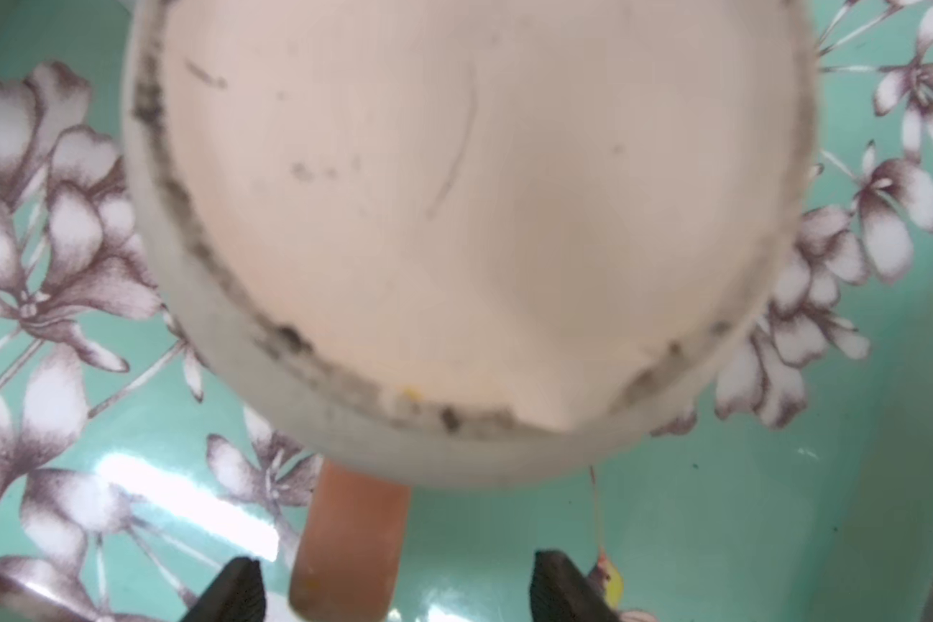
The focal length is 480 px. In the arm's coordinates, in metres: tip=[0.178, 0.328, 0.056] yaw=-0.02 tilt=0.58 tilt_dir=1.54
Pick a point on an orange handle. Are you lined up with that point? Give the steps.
Orange handle: pixel (344, 576)
Spot straight below the gripper: (400, 580)
Error right in the image ≈ -0.009 m
Error up in the image ≈ 0.006 m
Image right, in the arm's axes = (cos(yaw), sin(yaw)) = (cos(-0.02), sin(-0.02)) = (1.000, -0.020)
Image up, in the arm's axes = (-sin(yaw), cos(yaw)) = (0.020, 1.000)
Move = error right × image right + error up × image up = -0.009 × (1.000, -0.020) + 0.006 × (0.020, 1.000) = (-0.009, 0.006) m
Goal = tip + move = (0.178, 0.328) + (-0.009, 0.006) = (0.169, 0.334) m
Length of the move = √((-0.009)² + 0.006²) = 0.011 m
Lined up (within 0.02 m)? 0.011 < 0.02, so yes
